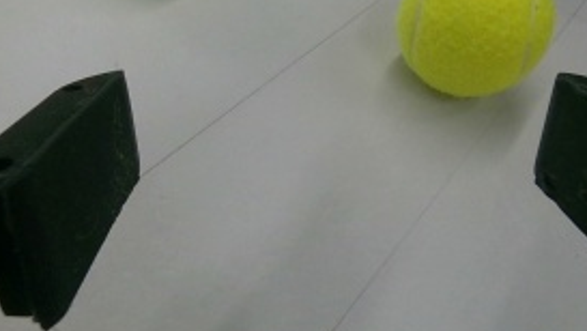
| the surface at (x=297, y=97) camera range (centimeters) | 22 |
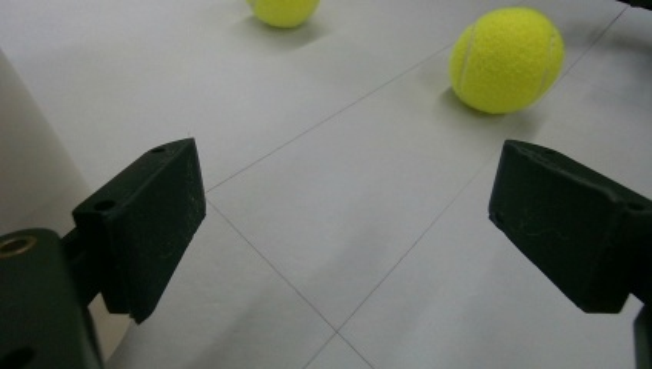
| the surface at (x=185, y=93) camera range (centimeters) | 22 |
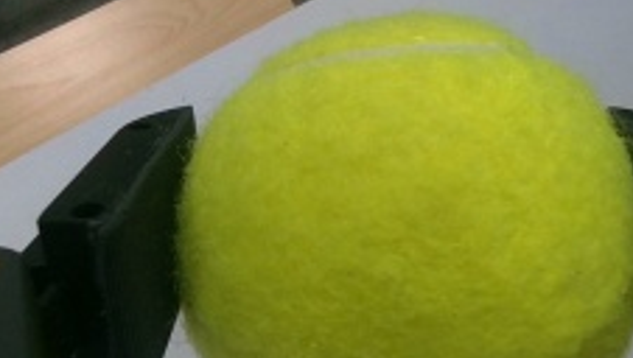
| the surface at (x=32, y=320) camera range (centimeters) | 7 |
